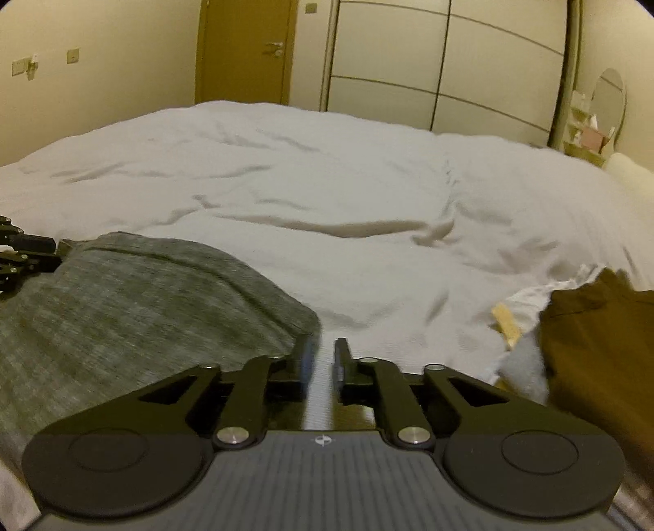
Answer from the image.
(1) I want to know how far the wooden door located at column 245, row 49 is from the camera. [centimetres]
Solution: Estimated at 212.1 centimetres.
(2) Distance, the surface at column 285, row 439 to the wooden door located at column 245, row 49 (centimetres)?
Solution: The distance is about 305.1 centimetres.
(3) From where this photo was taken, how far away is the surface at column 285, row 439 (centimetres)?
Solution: 5.7 centimetres from the camera.
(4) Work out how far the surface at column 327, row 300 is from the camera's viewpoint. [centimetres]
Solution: Estimated at 21.5 centimetres.
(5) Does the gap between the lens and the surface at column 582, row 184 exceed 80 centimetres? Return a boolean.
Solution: false
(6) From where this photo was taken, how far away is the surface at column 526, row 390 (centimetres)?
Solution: It's about 12.9 centimetres away.
